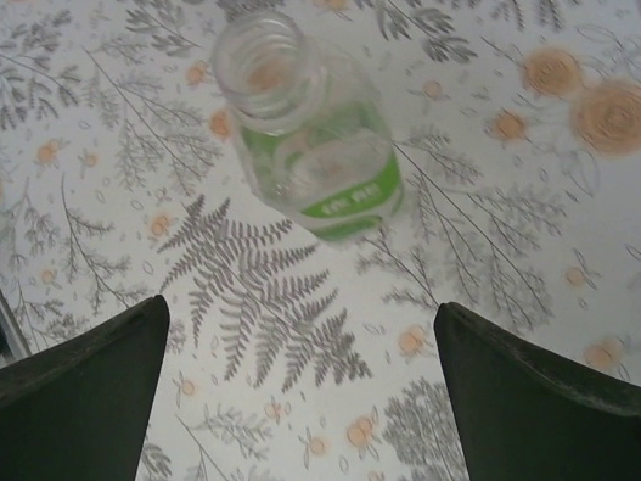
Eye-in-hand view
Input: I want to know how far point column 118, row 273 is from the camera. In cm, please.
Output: 32.2 centimetres.
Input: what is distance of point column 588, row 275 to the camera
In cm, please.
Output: 25.2 centimetres.
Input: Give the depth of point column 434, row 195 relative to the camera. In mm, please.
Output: 278 millimetres.
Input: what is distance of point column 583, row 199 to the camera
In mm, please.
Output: 259 millimetres.
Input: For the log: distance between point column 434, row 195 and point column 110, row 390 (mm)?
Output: 215 millimetres.
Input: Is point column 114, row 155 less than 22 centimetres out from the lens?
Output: Nope.
